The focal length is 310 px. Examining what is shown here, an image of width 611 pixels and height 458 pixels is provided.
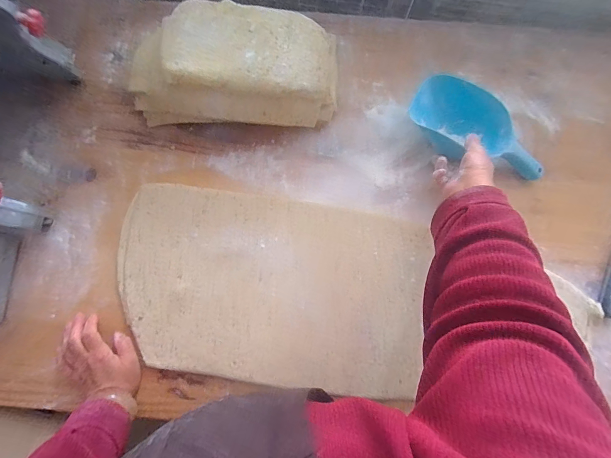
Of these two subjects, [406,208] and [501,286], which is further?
[406,208]

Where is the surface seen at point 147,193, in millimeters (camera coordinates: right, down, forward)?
(-289, -65, 563)

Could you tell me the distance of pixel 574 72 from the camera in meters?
0.657

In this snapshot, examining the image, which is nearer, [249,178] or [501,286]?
[501,286]

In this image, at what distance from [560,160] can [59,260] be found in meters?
0.940

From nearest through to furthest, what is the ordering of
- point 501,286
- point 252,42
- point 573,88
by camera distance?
point 501,286, point 252,42, point 573,88

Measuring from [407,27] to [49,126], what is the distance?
75.4cm

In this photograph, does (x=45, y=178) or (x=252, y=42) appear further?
(x=45, y=178)

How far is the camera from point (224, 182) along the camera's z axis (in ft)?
1.882

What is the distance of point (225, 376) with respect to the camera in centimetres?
50.3

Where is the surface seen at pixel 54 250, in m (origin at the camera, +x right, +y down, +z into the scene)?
(-0.444, 0.037, 0.540)

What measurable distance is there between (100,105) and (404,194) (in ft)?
2.015

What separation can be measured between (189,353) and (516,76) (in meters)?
0.825

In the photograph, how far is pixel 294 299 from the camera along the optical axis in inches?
20.82

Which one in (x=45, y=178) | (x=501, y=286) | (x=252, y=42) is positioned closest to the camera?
(x=501, y=286)

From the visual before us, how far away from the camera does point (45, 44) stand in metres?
0.516

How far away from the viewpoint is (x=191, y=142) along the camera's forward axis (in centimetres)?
59.5

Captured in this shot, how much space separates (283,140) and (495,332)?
1.554ft

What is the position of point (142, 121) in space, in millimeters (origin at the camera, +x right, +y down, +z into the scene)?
(-314, -207, 594)

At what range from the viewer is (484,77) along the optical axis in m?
0.640

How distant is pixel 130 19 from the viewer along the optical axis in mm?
653

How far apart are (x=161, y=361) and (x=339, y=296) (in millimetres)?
313

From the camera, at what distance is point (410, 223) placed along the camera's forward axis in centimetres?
55.9
